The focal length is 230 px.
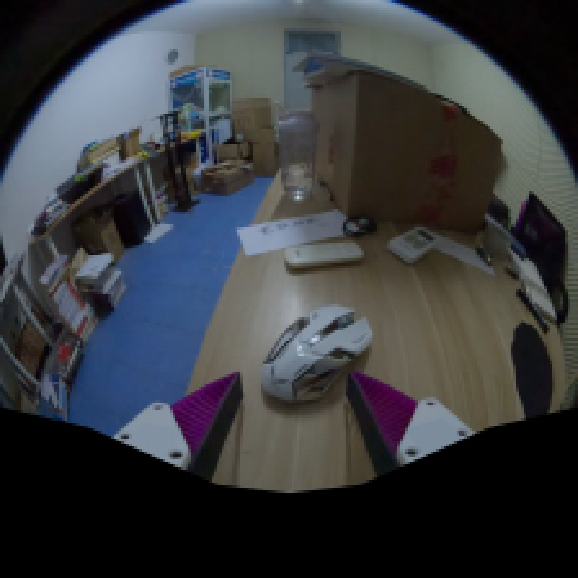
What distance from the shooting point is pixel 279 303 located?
28.0 cm

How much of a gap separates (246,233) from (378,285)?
0.243 m

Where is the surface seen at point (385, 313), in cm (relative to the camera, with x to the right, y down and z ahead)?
(12.1, 3.2, 26.4)

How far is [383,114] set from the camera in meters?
0.271

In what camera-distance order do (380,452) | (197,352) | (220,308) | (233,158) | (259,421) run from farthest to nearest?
(233,158) > (197,352) > (220,308) > (259,421) > (380,452)

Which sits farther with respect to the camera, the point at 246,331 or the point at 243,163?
the point at 243,163

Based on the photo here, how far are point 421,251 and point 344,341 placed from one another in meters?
0.258

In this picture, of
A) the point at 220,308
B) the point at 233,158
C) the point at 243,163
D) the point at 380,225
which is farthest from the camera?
the point at 233,158

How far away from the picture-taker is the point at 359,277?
31.2 cm

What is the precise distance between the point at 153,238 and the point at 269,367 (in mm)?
2089

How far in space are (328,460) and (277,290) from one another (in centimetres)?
21.3

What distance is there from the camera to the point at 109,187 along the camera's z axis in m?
1.516

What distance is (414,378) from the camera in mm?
200

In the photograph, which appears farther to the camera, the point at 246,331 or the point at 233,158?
the point at 233,158

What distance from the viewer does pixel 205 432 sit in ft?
0.260

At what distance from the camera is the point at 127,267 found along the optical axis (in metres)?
1.509

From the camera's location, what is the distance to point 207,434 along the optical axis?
79 millimetres

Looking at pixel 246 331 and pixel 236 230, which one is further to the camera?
pixel 236 230

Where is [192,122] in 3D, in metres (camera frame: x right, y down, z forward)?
(-1.327, -2.264, 2.222)

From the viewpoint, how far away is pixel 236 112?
2364 mm

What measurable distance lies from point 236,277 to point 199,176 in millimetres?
2713

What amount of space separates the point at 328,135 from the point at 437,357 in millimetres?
511

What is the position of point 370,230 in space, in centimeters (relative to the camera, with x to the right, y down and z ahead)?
(15.2, -10.8, 39.6)
